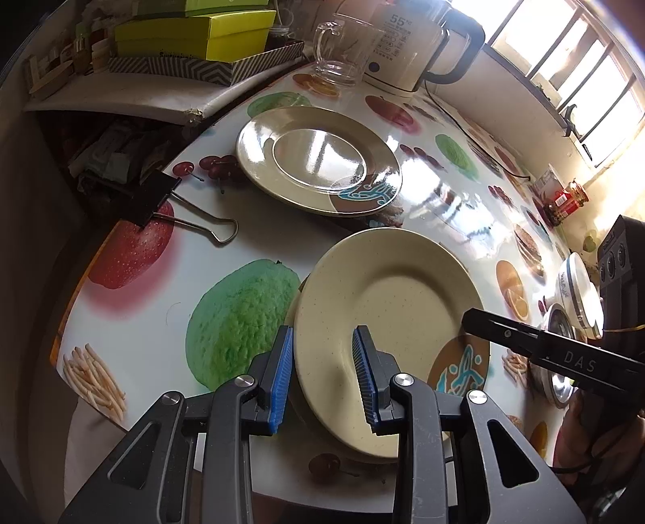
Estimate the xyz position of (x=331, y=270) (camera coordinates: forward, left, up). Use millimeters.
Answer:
(138, -6, 0)

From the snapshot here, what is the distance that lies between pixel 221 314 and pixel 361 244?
9.5cm

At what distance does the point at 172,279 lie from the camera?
0.447ft

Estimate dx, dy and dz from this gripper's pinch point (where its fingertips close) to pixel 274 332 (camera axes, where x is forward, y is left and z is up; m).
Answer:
(0.013, 0.027, -0.002)

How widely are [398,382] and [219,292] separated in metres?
0.114

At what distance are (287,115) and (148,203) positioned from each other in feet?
0.504

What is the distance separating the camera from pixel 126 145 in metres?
0.397

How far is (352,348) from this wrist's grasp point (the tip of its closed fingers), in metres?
0.019

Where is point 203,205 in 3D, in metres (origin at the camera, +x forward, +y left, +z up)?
(0.163, 0.085, 0.048)

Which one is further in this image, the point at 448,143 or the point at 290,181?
the point at 448,143

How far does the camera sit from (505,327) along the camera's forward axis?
0.406 feet

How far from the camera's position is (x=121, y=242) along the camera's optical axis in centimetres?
13.2

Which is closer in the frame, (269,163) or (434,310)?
(434,310)

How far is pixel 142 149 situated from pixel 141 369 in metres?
0.556

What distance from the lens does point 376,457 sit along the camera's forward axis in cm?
10.0

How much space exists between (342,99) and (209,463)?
377 millimetres

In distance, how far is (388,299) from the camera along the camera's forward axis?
0.152 meters

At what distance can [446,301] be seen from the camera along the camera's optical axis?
0.533 feet

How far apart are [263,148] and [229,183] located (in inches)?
1.68

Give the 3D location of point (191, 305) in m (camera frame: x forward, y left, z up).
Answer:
(0.134, 0.078, -0.021)

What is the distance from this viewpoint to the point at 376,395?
72 millimetres

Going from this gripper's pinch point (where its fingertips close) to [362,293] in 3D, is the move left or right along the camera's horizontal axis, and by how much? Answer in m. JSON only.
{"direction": "right", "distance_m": 0.025}

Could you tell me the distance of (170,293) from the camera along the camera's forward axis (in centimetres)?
13.2

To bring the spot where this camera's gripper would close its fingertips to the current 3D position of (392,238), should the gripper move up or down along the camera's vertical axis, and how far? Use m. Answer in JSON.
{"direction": "up", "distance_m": 0.056}

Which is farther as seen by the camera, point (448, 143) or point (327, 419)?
point (448, 143)

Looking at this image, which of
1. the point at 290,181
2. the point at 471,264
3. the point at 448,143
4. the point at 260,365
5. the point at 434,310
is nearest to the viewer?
the point at 260,365

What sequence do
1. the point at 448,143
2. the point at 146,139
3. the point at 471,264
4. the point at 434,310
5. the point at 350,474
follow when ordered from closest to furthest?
1. the point at 350,474
2. the point at 434,310
3. the point at 471,264
4. the point at 448,143
5. the point at 146,139
